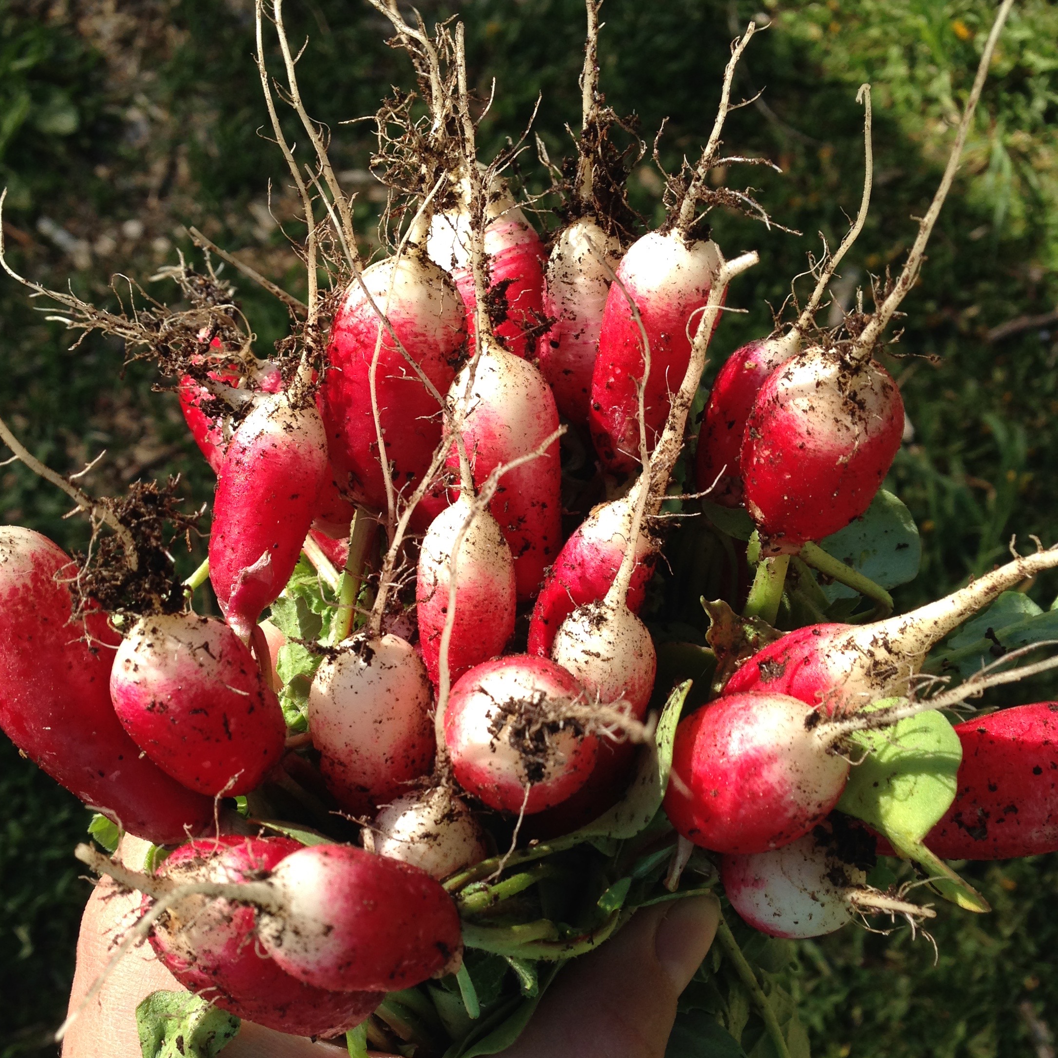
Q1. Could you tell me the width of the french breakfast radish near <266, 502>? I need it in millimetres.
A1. 15 mm

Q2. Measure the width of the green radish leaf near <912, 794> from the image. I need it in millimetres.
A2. 16 mm

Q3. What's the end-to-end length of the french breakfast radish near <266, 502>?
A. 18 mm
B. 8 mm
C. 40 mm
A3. C.

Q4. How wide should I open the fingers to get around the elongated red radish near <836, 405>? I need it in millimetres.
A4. 20 mm

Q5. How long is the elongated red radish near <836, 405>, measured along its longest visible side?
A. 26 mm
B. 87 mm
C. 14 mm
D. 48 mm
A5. B.

